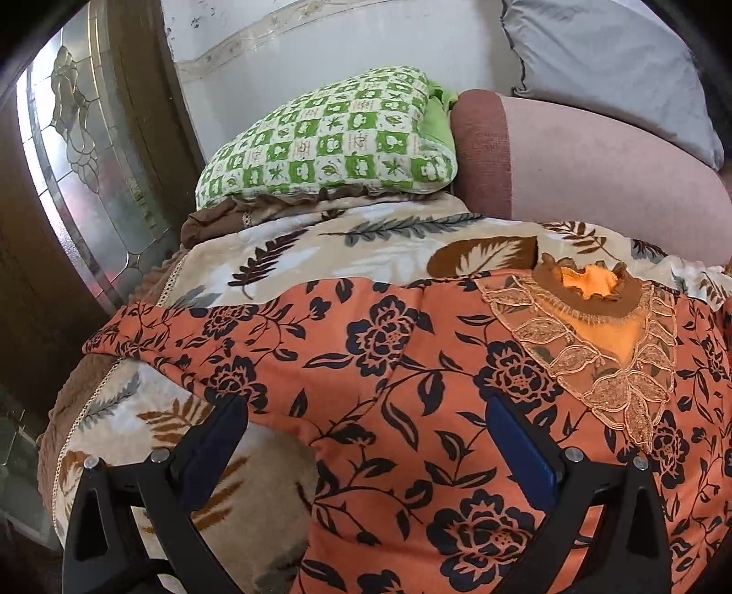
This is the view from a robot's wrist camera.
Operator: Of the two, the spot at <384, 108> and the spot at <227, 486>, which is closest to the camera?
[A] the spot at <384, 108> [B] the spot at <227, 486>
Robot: [B] the spot at <227, 486>
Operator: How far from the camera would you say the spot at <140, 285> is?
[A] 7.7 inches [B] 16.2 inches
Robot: [B] 16.2 inches
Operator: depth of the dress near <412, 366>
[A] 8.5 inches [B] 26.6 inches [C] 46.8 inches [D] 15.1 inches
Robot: [A] 8.5 inches
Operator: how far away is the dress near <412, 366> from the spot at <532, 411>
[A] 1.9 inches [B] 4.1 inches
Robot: [B] 4.1 inches
